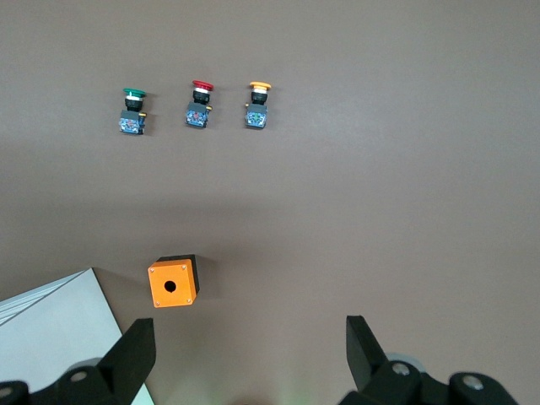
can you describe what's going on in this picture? a plain grayish-beige surface is seen from a robot's point of view, with two black gripper fingers at the bottom edge. three small push-button parts with green, red and yellow tops sit in a row near the top, and an orange box with a dark hole in it is lower down. there's also a white panel-like thing in the bottom left corner.
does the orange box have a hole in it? yes, there's a dark round hole in its face.
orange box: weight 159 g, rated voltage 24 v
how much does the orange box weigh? 159 g
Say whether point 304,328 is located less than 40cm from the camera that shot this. nope
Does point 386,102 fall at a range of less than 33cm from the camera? nope
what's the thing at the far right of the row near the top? a push button with a yellow top
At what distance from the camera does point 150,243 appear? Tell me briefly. The camera is 64.6cm from point 150,243.
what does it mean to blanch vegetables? boil briefly, then chill in ice water
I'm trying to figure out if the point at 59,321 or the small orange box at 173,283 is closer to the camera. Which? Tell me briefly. That would be the point at 59,321.
